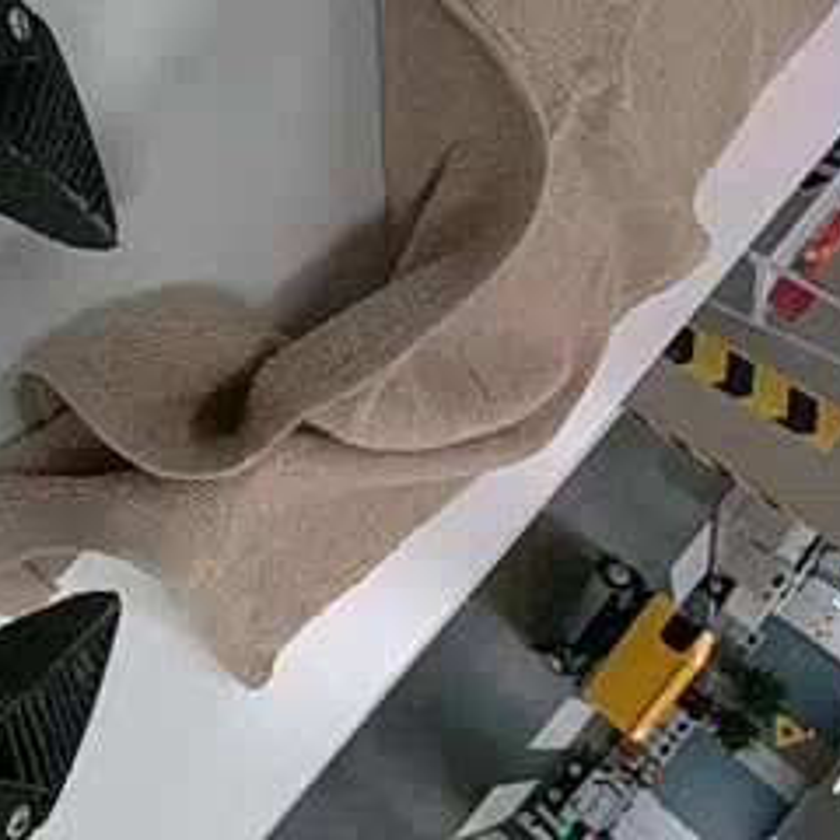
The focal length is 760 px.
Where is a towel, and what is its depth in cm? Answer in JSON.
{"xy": [236, 453], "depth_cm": 24.7}
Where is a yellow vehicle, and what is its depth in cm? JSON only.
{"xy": [642, 677], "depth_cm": 416.8}
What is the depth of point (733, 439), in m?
2.448
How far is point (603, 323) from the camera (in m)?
0.442
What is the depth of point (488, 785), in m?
5.770
